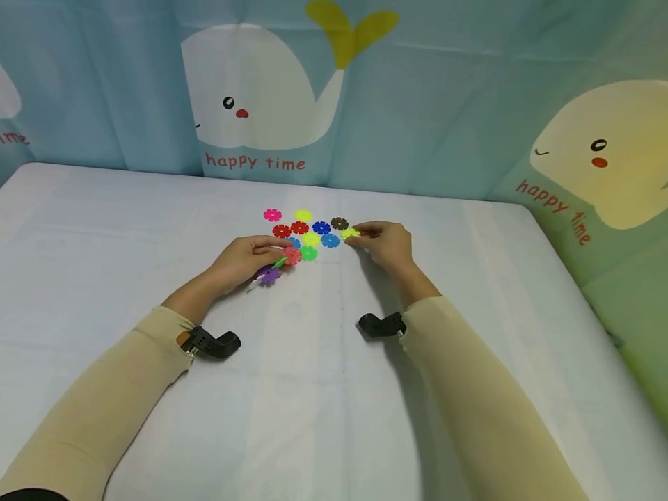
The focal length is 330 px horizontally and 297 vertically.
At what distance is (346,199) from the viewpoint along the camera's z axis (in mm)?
667

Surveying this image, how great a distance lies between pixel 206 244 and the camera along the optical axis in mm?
498

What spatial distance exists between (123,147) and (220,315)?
0.39 meters

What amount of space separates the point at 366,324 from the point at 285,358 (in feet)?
0.40

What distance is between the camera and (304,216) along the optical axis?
60.1 centimetres

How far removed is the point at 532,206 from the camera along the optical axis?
745 mm

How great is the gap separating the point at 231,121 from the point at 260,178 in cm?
15.0

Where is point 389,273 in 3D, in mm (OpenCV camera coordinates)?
(76, 35, 485)

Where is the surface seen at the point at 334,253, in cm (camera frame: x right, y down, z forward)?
(-0.1, 0.6, 55.7)

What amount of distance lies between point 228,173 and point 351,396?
0.47 meters

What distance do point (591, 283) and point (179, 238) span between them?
67.1cm

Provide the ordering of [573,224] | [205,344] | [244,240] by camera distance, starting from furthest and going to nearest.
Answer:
[573,224]
[244,240]
[205,344]

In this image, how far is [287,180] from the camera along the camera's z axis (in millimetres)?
653

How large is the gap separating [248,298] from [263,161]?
0.29 metres

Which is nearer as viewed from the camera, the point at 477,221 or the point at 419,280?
the point at 419,280

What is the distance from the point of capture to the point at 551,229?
0.74 metres

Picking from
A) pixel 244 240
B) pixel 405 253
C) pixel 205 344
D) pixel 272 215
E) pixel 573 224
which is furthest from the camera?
pixel 573 224

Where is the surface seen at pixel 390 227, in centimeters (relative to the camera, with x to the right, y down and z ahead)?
(8.7, -4.0, 54.6)

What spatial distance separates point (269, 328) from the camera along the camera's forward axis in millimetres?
449

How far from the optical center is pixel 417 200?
73.5 centimetres

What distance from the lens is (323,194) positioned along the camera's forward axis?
660 millimetres

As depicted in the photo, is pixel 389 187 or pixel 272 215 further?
pixel 389 187

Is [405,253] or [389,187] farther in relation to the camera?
[389,187]
